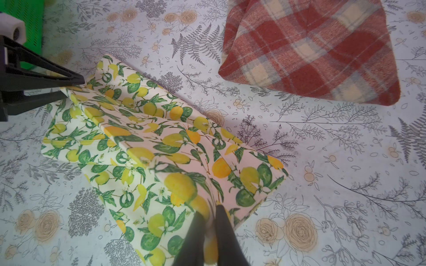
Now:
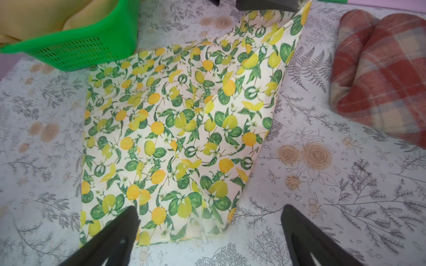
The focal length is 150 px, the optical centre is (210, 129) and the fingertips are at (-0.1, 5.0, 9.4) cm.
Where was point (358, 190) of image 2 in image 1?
[246, 142]
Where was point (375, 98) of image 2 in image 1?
[243, 58]
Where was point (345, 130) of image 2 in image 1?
[236, 93]
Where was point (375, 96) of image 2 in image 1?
[243, 56]
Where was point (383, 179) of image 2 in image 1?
[265, 128]
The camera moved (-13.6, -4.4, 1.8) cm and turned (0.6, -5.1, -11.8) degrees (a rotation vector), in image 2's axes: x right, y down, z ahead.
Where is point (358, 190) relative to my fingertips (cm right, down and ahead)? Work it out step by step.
Same point in image 1: (246, 142)
Lens distortion: small
Without the rotation = (246, 142) rotated by (-0.6, 5.1, 11.8) degrees = (257, 153)
Shift in x = 257 - 358 = -101 px
Pixels from centre = 257 - 210 = 47 px
Depth = (focal length * move right - pixels from centre * move ahead) / shift = (150 * (-13.6) - 47 * 1.8) / (-101) = (-2040 - 84.6) / (-101) = -2124.6 / (-101) = 21.0 cm
Right of the camera ≈ 20.9 cm
Down from the camera ≈ 8.0 cm
From the fingertips = (right, down, depth) - fingertips = (20.9, 8.0, 21.0) - (-0.1, 5.0, 9.4) = (21.0, 3.0, 11.6) cm
Between the fingers? no
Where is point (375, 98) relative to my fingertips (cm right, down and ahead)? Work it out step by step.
Same point in image 1: (243, 58)
Lens distortion: small
Without the rotation = (243, 58) rotated by (-0.6, 5.1, 11.8) degrees = (271, 68)
Shift in x = 271 - 375 = -104 px
Pixels from centre = 271 - 210 = 61 px
Depth = (focal length * move right - pixels from centre * move ahead) / shift = (150 * (-13.6) - 61 * 1.8) / (-104) = (-2040 - 109.8) / (-104) = -2149.8 / (-104) = 20.7 cm
Right of the camera ≈ 22.9 cm
Down from the camera ≈ -4.1 cm
From the fingertips = (right, down, depth) - fingertips = (22.9, -4.1, 20.7) - (-0.1, 5.0, 9.4) = (23.0, -9.1, 11.3) cm
Between the fingers? no
